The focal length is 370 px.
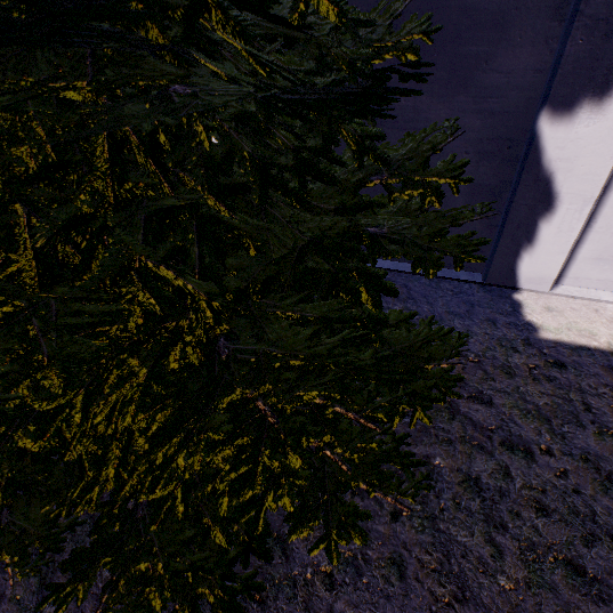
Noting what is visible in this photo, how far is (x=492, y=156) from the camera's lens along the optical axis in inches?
193

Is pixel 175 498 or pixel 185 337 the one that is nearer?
pixel 185 337

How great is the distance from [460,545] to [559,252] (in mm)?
4106

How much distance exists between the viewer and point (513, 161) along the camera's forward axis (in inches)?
191

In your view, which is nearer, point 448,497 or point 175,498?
point 175,498

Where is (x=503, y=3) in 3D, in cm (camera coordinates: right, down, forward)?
(207, -318, 384)

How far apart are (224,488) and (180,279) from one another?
1662mm

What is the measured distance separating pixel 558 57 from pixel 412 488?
451cm

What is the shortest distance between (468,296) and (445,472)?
293 cm

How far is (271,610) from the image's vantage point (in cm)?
335

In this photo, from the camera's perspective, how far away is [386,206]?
12.6ft

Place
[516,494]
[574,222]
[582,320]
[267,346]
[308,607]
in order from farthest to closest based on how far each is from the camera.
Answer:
1. [582,320]
2. [574,222]
3. [516,494]
4. [308,607]
5. [267,346]

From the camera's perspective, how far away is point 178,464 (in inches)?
55.4

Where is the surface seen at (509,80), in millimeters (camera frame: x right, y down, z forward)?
(2360, -2634, 4269)

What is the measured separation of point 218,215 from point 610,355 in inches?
213

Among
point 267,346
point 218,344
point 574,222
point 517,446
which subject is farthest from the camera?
point 574,222

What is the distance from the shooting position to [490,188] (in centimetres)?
519

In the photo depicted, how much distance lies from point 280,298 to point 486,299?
4.68 meters

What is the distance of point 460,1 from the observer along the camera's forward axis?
3936 mm

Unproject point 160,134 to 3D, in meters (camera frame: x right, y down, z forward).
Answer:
(-0.92, -1.08, 2.26)

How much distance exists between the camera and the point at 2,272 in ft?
6.04

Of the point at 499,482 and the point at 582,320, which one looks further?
the point at 582,320

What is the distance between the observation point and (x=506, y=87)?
14.2ft
